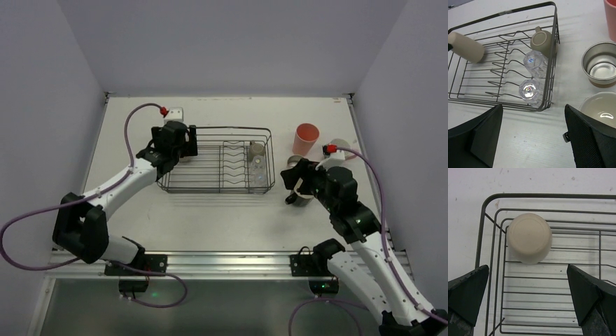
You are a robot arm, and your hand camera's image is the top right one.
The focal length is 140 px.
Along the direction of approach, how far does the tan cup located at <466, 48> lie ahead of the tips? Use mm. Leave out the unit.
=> 292
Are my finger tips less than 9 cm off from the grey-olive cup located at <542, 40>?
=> No
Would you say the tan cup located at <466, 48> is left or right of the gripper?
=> left
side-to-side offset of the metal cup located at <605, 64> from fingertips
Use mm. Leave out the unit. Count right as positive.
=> 166
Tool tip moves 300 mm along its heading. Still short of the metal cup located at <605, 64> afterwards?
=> No
